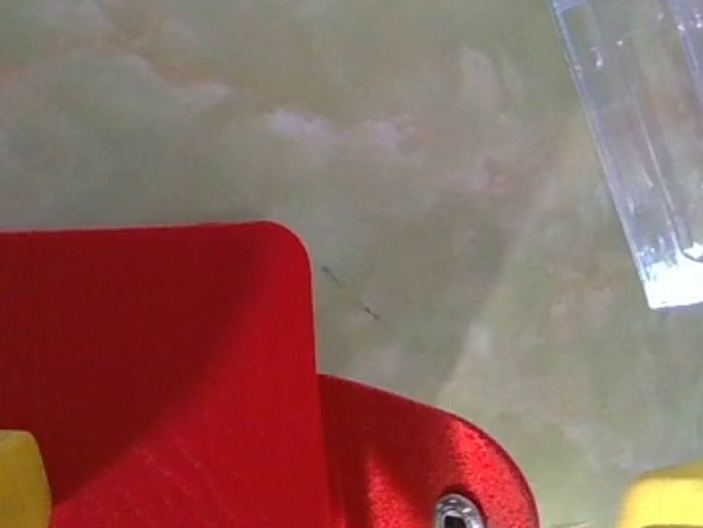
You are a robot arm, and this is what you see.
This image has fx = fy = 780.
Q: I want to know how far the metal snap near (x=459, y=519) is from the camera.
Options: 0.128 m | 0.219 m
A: 0.128 m
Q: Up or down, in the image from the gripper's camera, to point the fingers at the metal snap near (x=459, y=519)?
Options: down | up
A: down
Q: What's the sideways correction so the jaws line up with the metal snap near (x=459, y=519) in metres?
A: Right by 0.006 m
